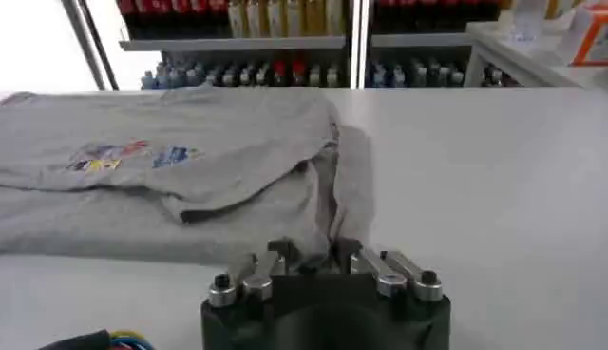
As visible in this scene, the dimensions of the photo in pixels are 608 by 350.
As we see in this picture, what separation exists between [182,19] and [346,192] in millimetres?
1208

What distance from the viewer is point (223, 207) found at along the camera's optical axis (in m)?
0.27

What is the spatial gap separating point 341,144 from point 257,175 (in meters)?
0.12

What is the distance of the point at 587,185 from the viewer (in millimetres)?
290

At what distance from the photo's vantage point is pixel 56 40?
1.93 meters

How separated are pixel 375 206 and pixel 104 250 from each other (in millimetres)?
225

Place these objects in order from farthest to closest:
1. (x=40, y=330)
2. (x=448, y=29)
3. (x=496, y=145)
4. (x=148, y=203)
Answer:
(x=448, y=29) > (x=496, y=145) > (x=148, y=203) > (x=40, y=330)

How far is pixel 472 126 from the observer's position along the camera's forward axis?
0.40 m

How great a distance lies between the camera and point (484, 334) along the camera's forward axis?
0.18m

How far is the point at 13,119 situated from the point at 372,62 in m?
1.18

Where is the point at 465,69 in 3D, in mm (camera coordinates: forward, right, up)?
(1212, 611, 431)

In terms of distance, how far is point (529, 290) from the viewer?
0.20 m

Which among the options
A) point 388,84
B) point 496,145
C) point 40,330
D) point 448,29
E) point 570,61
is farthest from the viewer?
point 388,84

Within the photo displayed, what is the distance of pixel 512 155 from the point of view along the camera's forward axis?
1.109 feet

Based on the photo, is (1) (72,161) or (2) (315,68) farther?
(2) (315,68)

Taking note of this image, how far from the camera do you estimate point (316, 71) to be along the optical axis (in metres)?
1.28

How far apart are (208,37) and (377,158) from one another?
1.09 metres

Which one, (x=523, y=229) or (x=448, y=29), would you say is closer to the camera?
(x=523, y=229)

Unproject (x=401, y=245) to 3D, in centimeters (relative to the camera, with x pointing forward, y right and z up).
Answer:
(24.0, 7.2, -4.9)

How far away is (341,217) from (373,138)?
0.15 m

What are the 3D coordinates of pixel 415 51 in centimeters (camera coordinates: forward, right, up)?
(131.0, 45.2, 54.0)

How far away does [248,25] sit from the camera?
1.17m

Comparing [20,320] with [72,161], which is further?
[72,161]
